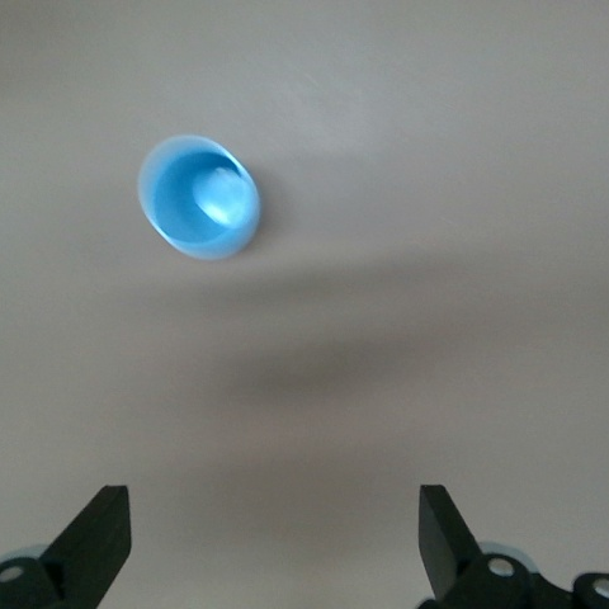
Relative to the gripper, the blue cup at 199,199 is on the left.
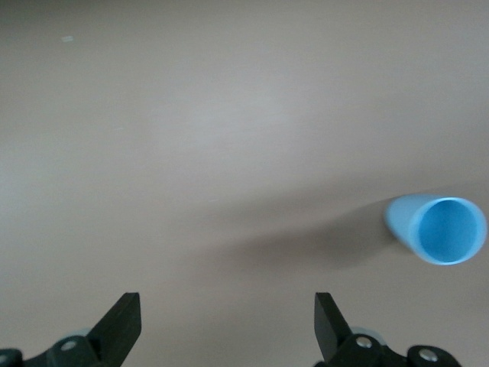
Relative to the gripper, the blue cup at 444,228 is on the right.
